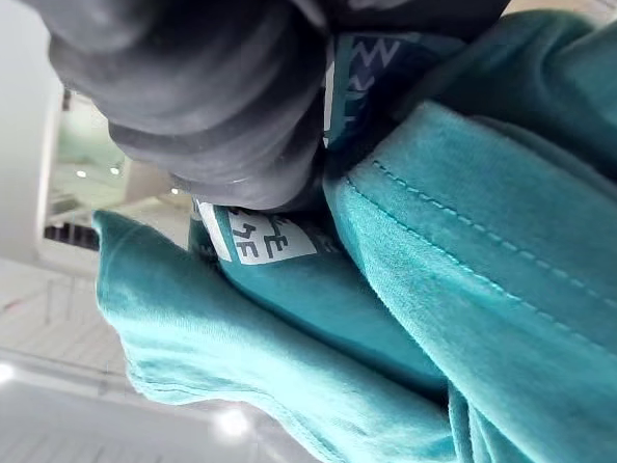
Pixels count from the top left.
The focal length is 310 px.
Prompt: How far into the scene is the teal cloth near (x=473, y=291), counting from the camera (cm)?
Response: About 7.0cm from the camera.

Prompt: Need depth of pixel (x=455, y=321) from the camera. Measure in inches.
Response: Estimated at 2.8in.

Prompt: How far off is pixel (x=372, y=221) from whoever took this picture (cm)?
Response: 6.8cm from the camera.

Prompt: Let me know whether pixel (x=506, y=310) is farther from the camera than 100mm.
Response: no

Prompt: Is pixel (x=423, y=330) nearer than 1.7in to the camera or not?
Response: no

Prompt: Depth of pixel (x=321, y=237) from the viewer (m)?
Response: It's roughly 0.079m from the lens.

